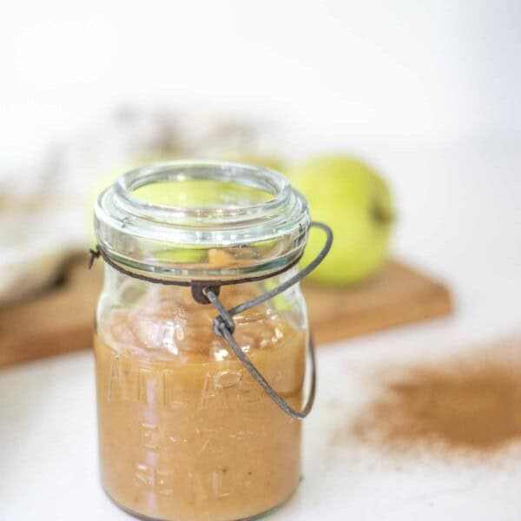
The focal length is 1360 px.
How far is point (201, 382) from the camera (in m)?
0.521
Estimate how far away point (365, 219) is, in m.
0.750
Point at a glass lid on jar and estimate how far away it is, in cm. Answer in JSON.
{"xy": [202, 221], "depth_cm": 50.9}
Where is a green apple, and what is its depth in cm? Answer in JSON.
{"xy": [346, 216], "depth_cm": 74.6}
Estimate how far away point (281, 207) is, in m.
0.528
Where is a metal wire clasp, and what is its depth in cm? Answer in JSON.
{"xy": [228, 330], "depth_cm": 51.1}
